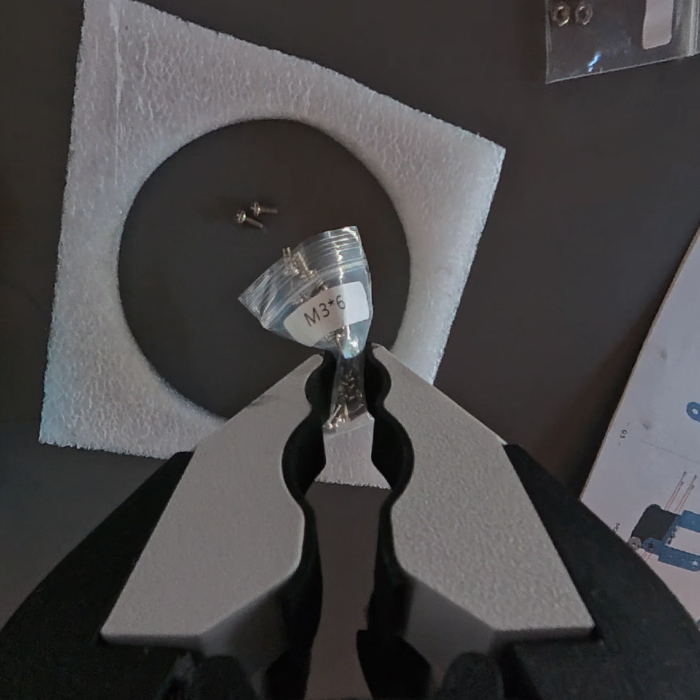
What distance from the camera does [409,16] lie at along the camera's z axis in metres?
0.155

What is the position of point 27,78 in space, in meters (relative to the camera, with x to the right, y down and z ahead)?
(-0.083, -0.069, 0.136)

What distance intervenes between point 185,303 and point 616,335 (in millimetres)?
162

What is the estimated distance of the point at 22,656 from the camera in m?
0.059

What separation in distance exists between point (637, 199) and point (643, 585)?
6.31 inches

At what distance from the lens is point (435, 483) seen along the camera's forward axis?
86 millimetres

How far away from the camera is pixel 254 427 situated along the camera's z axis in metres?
0.101

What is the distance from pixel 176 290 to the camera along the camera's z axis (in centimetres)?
15.6

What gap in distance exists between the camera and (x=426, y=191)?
0.511 feet

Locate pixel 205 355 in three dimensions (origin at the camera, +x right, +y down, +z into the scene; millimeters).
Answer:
(-47, 3, 162)

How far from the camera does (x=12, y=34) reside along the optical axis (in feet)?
0.439

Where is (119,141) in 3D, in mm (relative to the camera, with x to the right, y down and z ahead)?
(-60, -53, 135)

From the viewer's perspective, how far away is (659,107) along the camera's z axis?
0.179 m

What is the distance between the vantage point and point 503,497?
0.270ft
